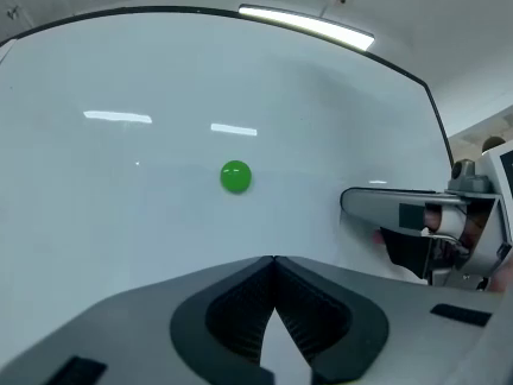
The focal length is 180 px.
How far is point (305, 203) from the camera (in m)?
0.19
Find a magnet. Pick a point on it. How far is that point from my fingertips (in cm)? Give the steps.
Where the fingertips would meet: pixel (292, 249), depth ~ 11.0 cm
Magnet: pixel (235, 178), depth ~ 16.7 cm
Ahead = object depth - fingertip depth = 16.7 - 11.0 = 5.7 cm
Right of the fingertips ~ -5.0 cm
Down from the fingertips ~ -4.2 cm
Distance = sqrt(ahead**2 + right**2 + down**2) = sqrt(5.7**2 + (-5.0)**2 + (-4.2)**2) = 8.7 cm
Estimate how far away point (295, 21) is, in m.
1.22
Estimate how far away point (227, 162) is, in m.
0.17
